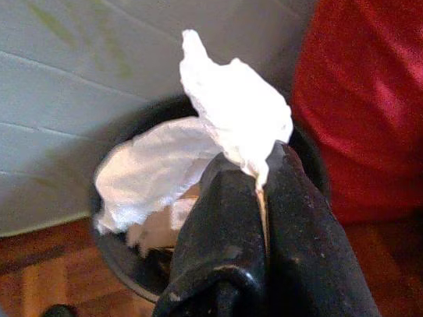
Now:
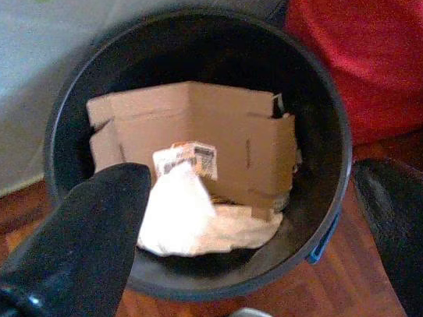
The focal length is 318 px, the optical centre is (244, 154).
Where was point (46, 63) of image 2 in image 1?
[109, 119]
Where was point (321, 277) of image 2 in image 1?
out of view
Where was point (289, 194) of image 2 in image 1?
hidden
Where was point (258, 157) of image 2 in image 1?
hidden
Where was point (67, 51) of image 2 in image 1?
[126, 112]
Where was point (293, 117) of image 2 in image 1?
hidden
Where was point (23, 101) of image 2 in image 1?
[83, 146]
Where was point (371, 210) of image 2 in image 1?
on the gripper
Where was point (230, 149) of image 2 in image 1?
hidden
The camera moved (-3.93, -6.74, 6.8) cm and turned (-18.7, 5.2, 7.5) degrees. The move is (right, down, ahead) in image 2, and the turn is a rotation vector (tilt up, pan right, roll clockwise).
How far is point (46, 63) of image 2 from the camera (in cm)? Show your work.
In image 1: (109, 119)
Lens distortion: small
Corrected for the turn = (109, 119) rotated by (18.7, -5.2, -7.5) degrees = (48, 25)
Disparity in y = 25 - 63 = -38 px
Pixels from centre = 25 - 154 = -129 px
Depth = (focal length · move down - pixels from centre · move ahead) / disparity = (318 · (-6.74) - (-129) · 6.8) / (-38) = (-2143.32 - (-877.2)) / (-38) = -1266.12 / (-38) = 33.3 cm
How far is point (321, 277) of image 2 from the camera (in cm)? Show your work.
In image 1: out of view, so can't triangulate
Estimated depth ≈ 54.3 cm
